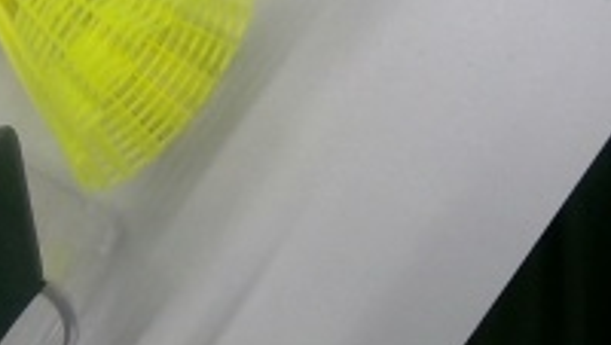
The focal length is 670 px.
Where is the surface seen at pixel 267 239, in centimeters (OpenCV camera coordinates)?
(-1.2, 2.1, 20.6)

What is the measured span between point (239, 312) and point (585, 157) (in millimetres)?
124

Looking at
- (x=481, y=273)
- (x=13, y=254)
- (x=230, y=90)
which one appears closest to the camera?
(x=13, y=254)

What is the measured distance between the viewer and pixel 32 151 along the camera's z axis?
0.631 ft

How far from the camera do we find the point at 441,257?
21.5 centimetres

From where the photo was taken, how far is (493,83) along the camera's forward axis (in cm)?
20.9

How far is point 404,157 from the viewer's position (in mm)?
208

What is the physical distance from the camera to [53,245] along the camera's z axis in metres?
0.20

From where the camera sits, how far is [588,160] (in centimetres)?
21.7

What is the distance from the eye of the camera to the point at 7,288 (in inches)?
3.27

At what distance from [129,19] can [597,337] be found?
0.22 metres

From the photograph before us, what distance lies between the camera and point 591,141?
8.51 inches

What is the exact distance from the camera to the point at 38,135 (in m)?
0.19

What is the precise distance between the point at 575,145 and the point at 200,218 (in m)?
0.12

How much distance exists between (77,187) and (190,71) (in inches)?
2.25

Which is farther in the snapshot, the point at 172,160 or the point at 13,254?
the point at 172,160

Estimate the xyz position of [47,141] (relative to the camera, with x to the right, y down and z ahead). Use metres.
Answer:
(-0.074, -0.009, 0.193)

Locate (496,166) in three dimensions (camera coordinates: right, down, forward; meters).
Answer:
(0.062, -0.002, 0.213)

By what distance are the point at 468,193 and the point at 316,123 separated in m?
0.06

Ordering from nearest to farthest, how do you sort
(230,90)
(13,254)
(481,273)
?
(13,254), (230,90), (481,273)

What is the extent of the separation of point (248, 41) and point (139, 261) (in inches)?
2.90

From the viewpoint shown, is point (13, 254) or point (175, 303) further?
point (175, 303)

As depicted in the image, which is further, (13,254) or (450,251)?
(450,251)
